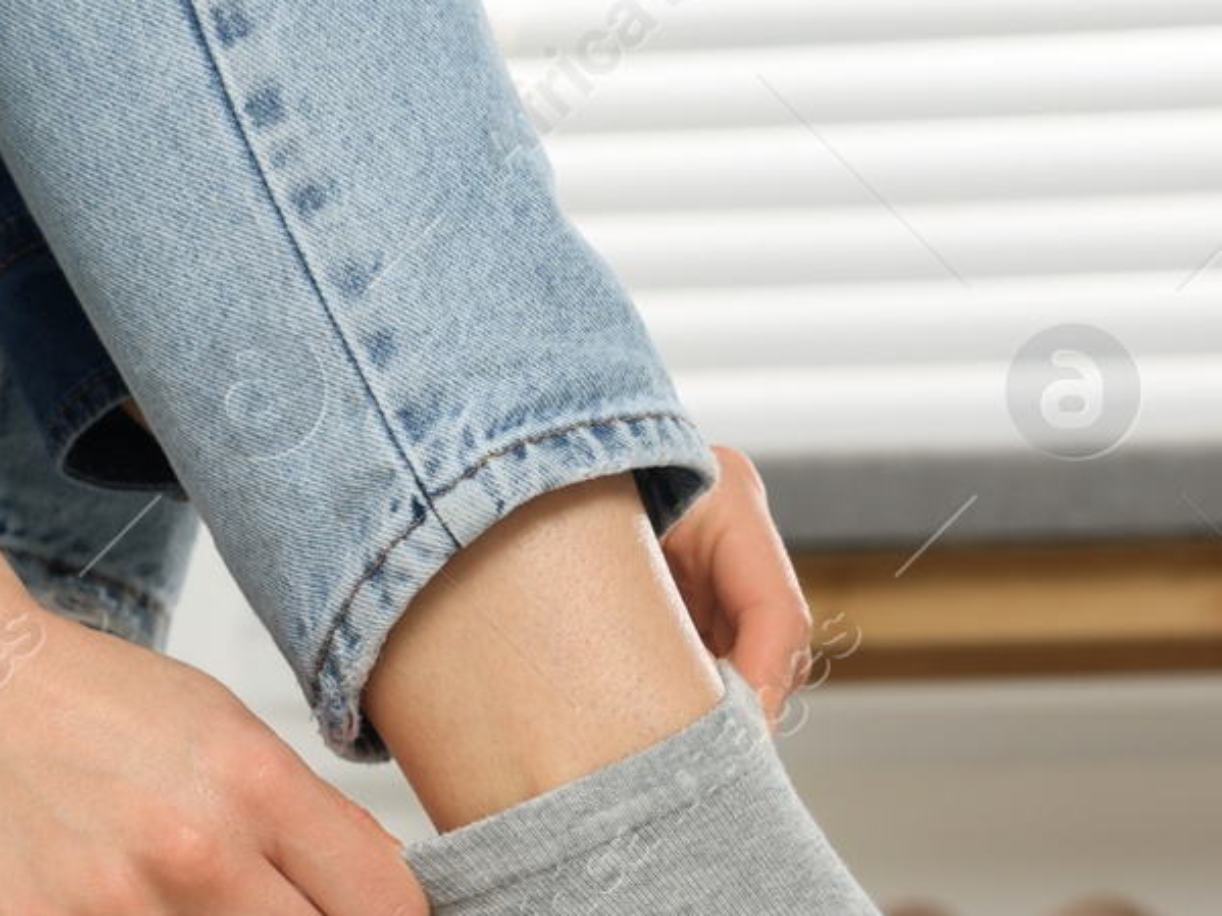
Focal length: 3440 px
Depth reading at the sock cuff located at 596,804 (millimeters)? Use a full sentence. From where the picture was taken, the sock cuff located at 596,804 is about 734mm away.
